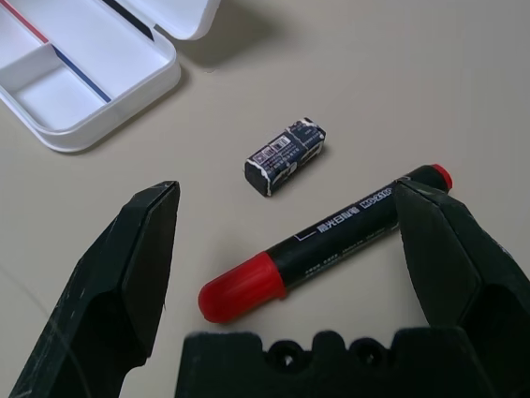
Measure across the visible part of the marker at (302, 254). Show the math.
Physical size ≈ 1.8 cm
Edges: (293, 236), (314, 276)
Apparent size = √((314 - 293)² + (276 - 236)²) = 45 px
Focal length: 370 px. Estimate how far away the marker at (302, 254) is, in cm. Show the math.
Depth = focal length × physical size / apparent size = 370 × 1.8 / 45 = 14.8 cm
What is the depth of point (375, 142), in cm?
19.1
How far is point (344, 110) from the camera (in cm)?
20.3
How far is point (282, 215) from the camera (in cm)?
16.9
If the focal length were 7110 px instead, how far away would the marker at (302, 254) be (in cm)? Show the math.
Depth = focal length × physical size / apparent size = 7110 × 1.8 / 45 = 284.4 cm
